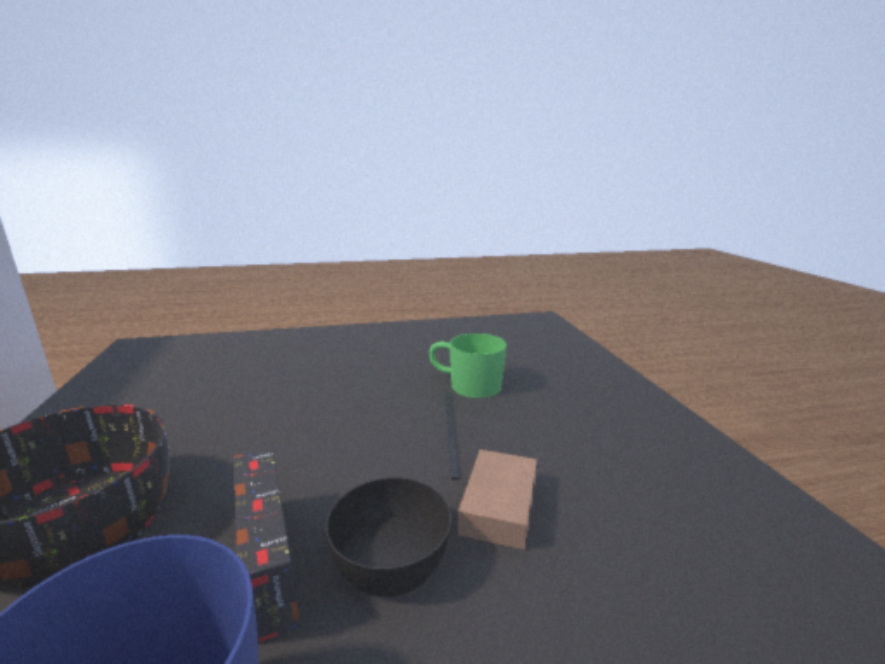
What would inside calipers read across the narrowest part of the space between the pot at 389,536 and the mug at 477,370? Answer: Around 0.264 m.
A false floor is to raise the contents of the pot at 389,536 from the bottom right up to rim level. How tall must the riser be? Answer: Around 0.041 m.
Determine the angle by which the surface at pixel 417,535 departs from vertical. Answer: Around 89°.
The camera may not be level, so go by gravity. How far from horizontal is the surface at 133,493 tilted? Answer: Around 85°.
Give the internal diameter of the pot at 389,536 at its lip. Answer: Around 0.110 m.
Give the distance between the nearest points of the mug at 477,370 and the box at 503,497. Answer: Around 0.179 m.
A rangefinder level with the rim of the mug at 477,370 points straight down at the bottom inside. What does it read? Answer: Around 0.072 m.
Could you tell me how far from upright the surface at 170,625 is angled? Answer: Around 8°.
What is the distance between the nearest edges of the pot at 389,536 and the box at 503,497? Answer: Around 0.014 m.
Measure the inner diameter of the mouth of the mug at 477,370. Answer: Around 0.086 m.
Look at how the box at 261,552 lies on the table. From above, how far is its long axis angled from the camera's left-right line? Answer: Around 66°.
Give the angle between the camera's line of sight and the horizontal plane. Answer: Around 21°.
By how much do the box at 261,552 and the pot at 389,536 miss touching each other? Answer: Around 0.032 m.
